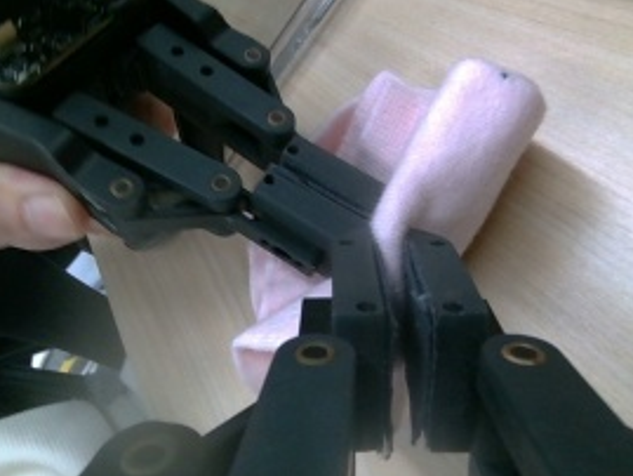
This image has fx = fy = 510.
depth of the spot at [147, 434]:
2 in.
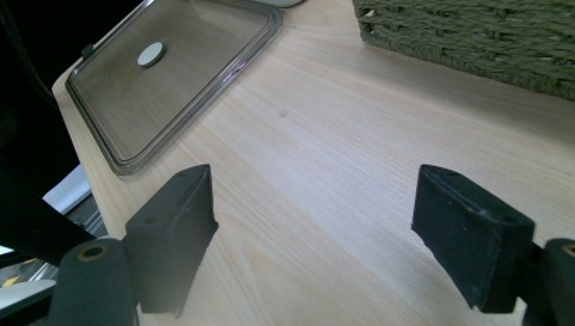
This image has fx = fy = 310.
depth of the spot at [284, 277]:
6 in.
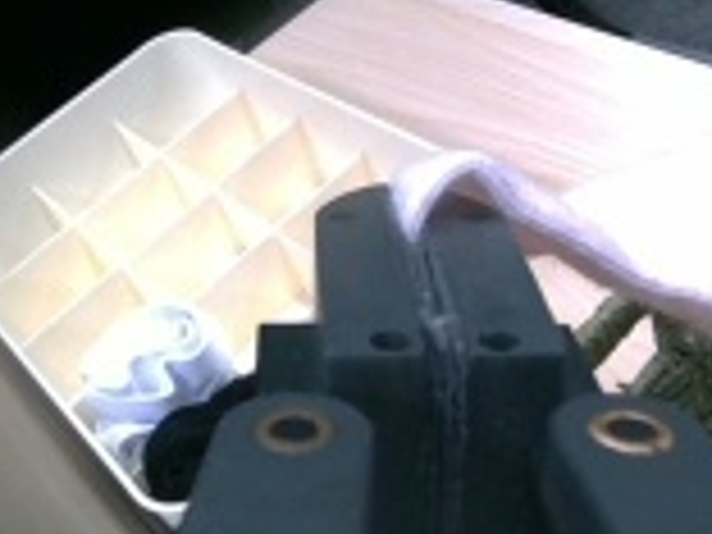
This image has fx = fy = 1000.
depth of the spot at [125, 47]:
61 in.
